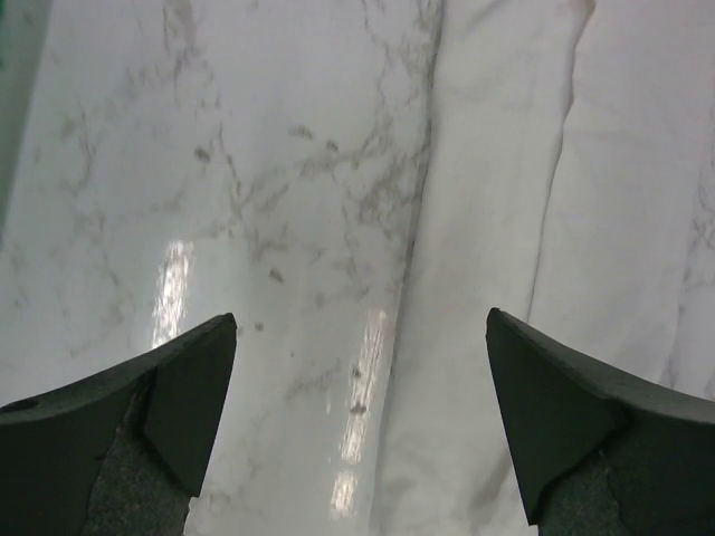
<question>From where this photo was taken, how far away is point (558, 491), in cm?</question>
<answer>9.5 cm</answer>
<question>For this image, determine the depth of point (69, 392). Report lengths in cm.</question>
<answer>8.3 cm</answer>
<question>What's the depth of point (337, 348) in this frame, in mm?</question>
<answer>285 mm</answer>
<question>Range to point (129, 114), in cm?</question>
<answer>25.0 cm</answer>
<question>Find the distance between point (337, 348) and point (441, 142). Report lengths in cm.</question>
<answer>15.2 cm</answer>
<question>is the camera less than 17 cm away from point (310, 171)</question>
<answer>No</answer>
